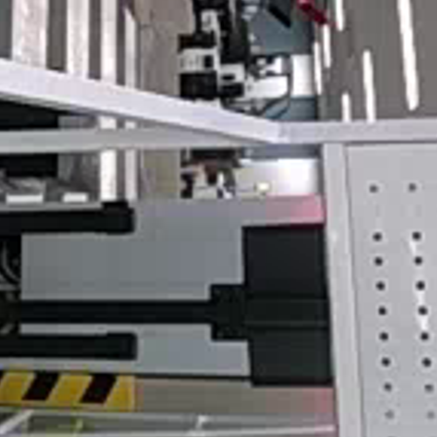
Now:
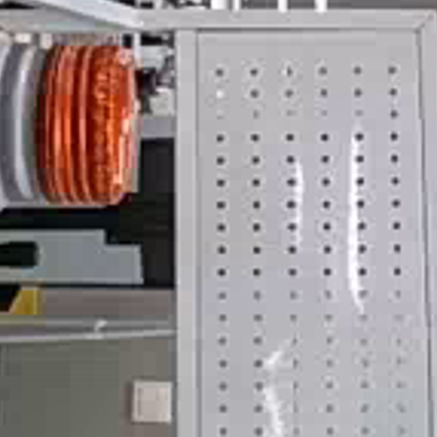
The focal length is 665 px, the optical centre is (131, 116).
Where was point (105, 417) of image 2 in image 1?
out of view
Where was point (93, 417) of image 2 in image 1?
out of view
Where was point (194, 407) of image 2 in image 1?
out of view
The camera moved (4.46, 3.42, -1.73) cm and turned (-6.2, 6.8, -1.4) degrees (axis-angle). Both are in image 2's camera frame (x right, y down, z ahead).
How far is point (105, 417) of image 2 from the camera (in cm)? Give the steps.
Match in image 1: out of view, so can't triangulate
Depth by eye ≈ 205.2 cm
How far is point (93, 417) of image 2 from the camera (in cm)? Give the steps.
Match in image 1: out of view, so can't triangulate
Depth by eye ≈ 205.5 cm
